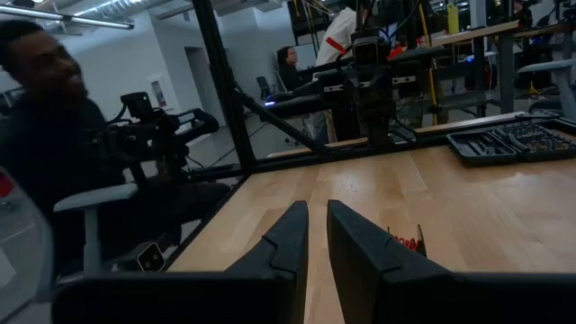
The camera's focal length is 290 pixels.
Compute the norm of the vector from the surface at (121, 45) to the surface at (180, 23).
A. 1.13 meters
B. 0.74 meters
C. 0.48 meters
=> A. 1.13 meters
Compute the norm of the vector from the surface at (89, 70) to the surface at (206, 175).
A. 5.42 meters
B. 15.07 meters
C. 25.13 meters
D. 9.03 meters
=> A. 5.42 meters
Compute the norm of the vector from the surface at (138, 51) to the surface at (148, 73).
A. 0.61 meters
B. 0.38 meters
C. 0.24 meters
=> B. 0.38 meters
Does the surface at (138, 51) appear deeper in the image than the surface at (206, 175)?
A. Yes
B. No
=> A. Yes
